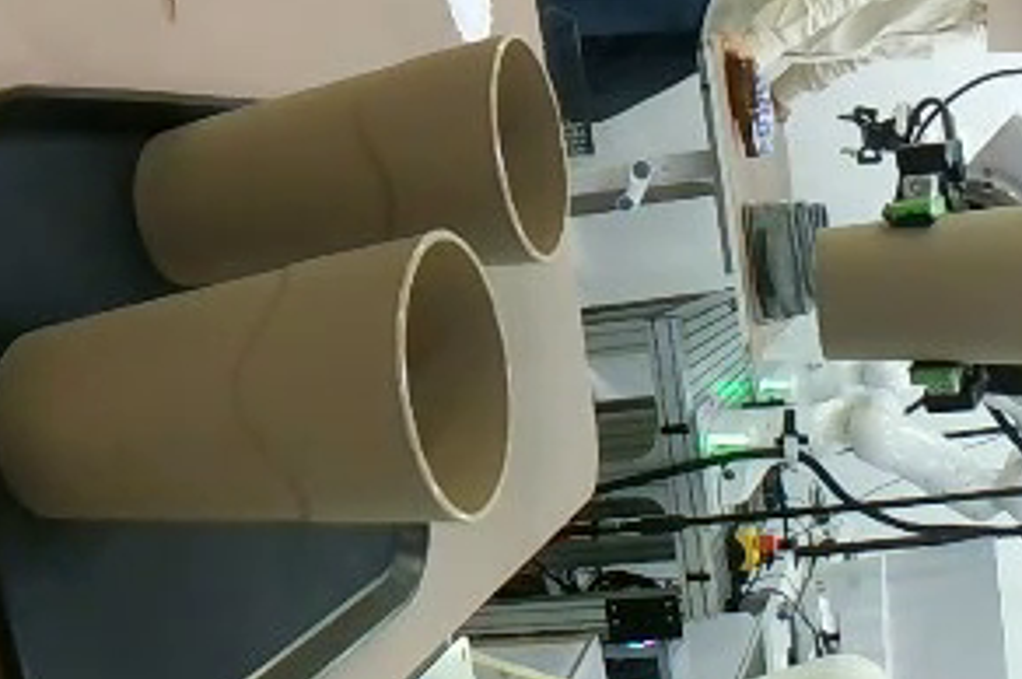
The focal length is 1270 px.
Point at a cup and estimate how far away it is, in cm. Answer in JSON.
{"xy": [439, 141], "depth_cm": 42.4}
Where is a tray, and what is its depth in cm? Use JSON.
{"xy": [152, 642], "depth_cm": 47.9}
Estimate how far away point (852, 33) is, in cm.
227.6
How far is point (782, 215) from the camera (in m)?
2.481
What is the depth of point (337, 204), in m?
0.444
